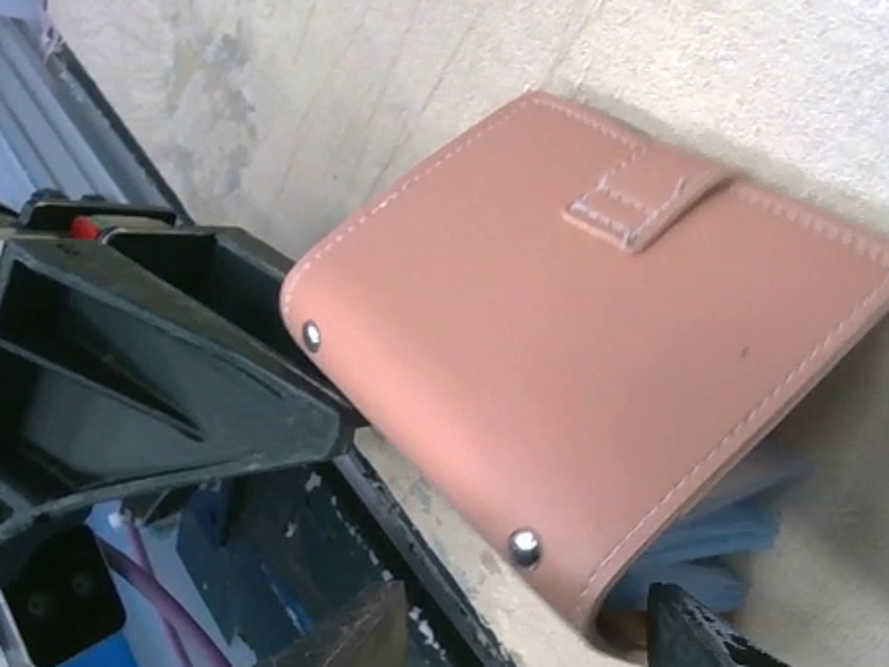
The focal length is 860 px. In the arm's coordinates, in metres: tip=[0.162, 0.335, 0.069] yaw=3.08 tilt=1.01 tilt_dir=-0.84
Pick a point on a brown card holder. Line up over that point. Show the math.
Brown card holder: pixel (577, 307)
Where the gripper would land: (725, 544)
Gap right in the picture ≈ -0.007 m
Gap up in the picture ≈ 0.051 m
Picture right, in the arm's axes = (cos(yaw), sin(yaw)) = (cos(3.08), sin(3.08)) = (-0.998, 0.062)
Picture up, in the arm's axes = (-sin(yaw), cos(yaw)) = (-0.062, -0.998)
Move = gap right × picture right + gap up × picture up = -0.007 × (-0.998, 0.062) + 0.051 × (-0.062, -0.998) = (0.004, -0.051) m
Goal = tip + move = (0.162, 0.335) + (0.004, -0.051) = (0.166, 0.284) m
Distance to move = √(0.004² + (-0.051)²) = 0.051 m
Lined up before the move (within 0.02 m)? 0.051 ≥ 0.02, so no
